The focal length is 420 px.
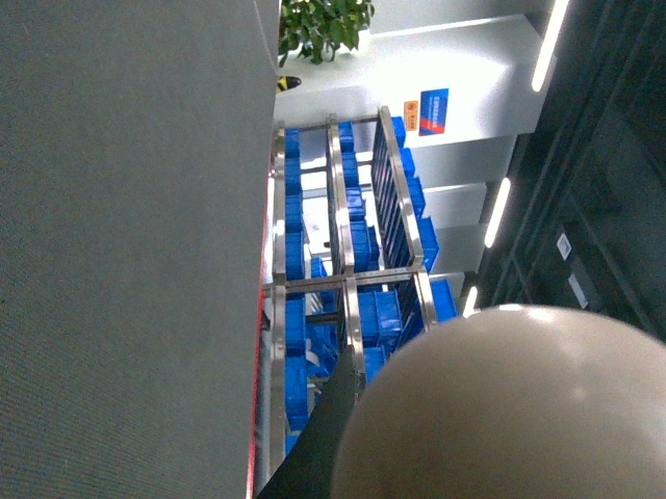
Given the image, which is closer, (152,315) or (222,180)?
(152,315)

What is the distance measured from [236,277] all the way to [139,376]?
0.995ft

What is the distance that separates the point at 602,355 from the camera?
73 mm

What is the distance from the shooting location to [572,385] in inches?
2.72

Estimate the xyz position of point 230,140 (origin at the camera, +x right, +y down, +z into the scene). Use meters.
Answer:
(-0.185, -0.193, 0.682)

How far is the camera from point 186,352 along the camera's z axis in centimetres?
41.7

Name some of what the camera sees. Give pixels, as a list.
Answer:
- tray [295, 335]

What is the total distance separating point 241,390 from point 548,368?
1.828 feet

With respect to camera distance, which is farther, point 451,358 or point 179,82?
point 179,82

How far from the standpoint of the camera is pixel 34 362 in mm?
224

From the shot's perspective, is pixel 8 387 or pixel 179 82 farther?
pixel 179 82

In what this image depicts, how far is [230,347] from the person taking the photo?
0.553 m

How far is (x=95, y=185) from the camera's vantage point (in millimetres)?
300

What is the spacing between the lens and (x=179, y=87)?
48.7cm

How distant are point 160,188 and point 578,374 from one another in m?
0.409

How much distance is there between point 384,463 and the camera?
0.244 ft

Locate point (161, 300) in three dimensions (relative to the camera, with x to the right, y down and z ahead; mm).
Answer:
(-165, 39, 377)
